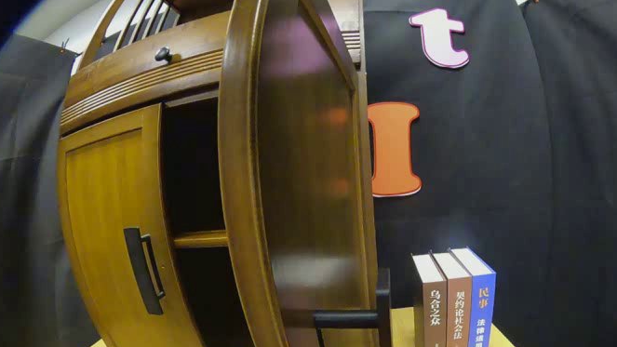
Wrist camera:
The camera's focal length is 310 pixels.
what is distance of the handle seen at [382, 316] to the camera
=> 11.4 cm
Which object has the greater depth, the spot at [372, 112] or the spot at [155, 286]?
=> the spot at [372, 112]
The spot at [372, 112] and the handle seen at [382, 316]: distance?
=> 85.8 cm
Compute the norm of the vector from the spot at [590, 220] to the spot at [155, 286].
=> 112.3 cm
